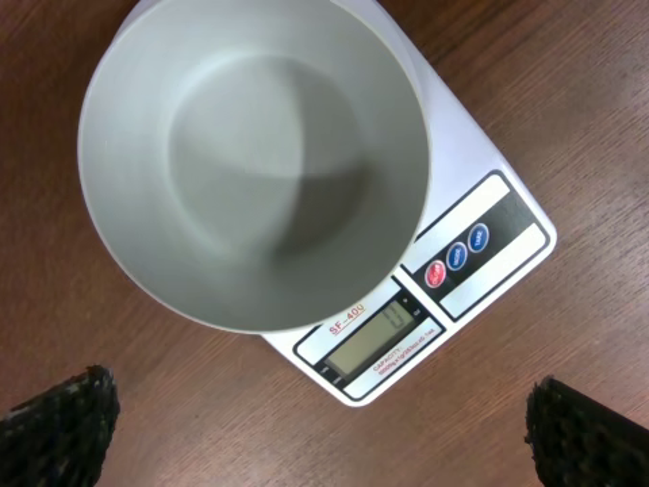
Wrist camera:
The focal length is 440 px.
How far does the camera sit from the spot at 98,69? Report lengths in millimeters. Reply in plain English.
The camera sees the spot at 98,69 at a depth of 139 mm.
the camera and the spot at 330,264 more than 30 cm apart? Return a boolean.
false
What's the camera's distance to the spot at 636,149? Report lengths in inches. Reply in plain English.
From the viewpoint of this photo, the spot at 636,149 is 9.3 in away.
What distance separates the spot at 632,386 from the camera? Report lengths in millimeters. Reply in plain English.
The spot at 632,386 appears at a camera distance of 276 mm.
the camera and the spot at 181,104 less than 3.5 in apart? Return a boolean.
false
